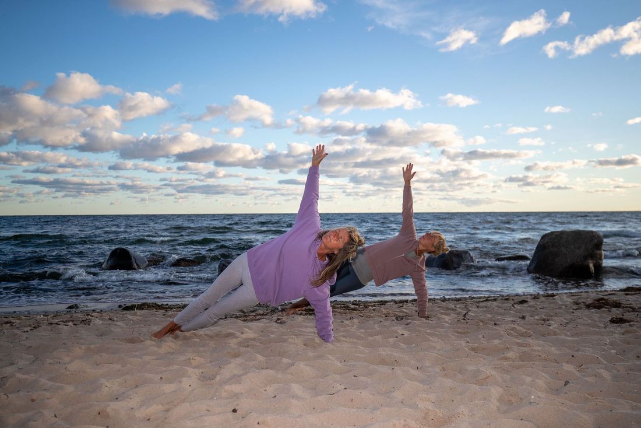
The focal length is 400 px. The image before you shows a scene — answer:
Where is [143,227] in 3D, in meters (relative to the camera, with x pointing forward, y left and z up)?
(38.41, 17.06, -1.26)

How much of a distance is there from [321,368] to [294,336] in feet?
3.99

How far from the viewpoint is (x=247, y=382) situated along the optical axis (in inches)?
142

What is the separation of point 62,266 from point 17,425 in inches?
530

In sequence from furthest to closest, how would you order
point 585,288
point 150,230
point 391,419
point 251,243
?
point 150,230 > point 251,243 > point 585,288 > point 391,419

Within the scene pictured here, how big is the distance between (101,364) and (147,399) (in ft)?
3.13

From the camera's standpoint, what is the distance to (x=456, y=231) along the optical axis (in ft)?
110

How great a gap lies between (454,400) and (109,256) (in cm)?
1396

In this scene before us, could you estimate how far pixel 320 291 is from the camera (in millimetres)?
4246

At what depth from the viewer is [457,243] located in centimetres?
2311

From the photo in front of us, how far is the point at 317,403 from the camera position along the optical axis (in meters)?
3.25

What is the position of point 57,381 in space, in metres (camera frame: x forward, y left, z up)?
(3.57, 2.36, -1.50)

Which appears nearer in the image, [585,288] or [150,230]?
[585,288]

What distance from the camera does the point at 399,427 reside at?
293 cm

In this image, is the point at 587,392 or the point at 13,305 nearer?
the point at 587,392

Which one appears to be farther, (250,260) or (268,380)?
(250,260)

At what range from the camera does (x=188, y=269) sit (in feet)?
48.1

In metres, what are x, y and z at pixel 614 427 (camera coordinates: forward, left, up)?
(3.02, -2.23, -1.61)

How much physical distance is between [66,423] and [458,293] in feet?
31.1

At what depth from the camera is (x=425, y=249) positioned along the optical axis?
594 centimetres

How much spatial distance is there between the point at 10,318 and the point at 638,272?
17.4m

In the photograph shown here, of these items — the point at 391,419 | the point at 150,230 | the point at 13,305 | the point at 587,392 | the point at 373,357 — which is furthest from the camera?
the point at 150,230

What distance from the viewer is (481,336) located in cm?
527
